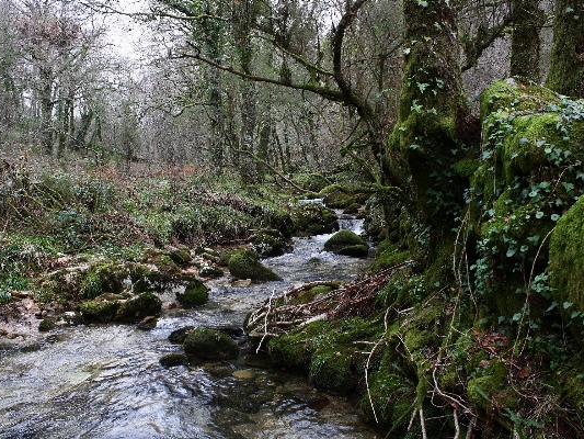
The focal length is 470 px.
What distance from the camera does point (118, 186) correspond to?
50.6 feet

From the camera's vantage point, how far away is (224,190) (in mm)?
17826

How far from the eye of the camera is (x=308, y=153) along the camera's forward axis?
103ft

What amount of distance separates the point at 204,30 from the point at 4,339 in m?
12.2

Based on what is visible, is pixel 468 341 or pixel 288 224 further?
pixel 288 224

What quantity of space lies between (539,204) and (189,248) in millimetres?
11393

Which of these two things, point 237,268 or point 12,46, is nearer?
point 237,268

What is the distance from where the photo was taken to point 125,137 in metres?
27.1

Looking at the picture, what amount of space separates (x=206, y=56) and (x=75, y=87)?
33.4 ft

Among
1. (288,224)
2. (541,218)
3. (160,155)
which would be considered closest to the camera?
(541,218)

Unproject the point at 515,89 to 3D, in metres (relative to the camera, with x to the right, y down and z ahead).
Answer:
(2.37, -1.38, 5.01)

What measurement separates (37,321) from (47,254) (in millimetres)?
2424

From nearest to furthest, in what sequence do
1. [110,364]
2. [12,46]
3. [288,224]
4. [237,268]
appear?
[110,364] → [237,268] → [288,224] → [12,46]

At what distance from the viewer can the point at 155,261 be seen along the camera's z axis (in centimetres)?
1128

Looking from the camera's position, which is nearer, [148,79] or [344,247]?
[344,247]

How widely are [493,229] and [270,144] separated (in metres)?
28.0

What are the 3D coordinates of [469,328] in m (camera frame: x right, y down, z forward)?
(1.69, 1.04, 4.49)

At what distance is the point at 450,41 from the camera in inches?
224

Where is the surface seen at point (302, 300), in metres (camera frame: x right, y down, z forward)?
(0.18, 1.38, 8.00)

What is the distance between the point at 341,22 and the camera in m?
7.65

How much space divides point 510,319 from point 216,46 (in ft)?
53.6

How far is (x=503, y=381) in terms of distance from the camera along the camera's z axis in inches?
144

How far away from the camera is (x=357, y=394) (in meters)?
5.66
